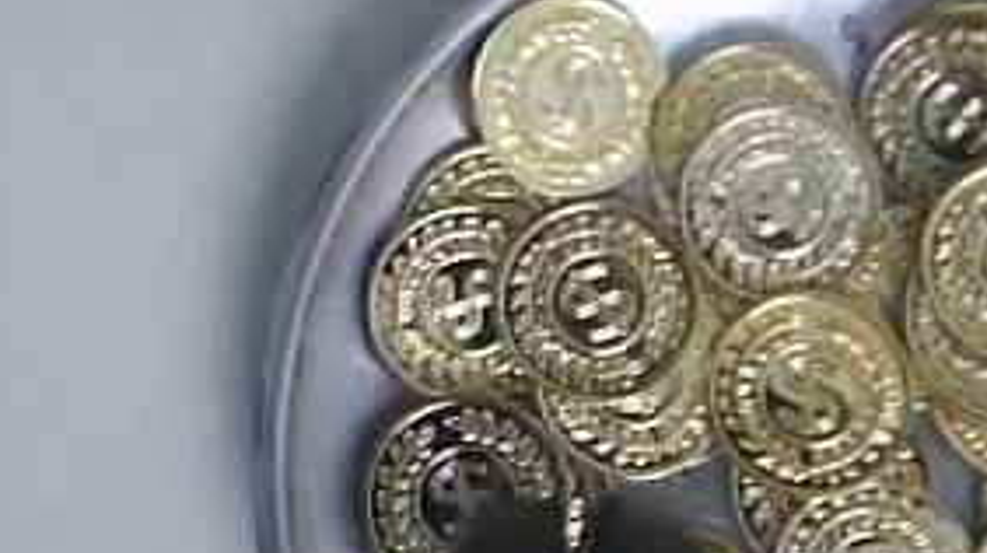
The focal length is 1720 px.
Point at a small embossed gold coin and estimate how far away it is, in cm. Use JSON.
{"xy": [565, 78], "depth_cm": 29.3}
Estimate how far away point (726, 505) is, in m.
0.291
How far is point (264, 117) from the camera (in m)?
0.305
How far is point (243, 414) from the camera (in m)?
0.301
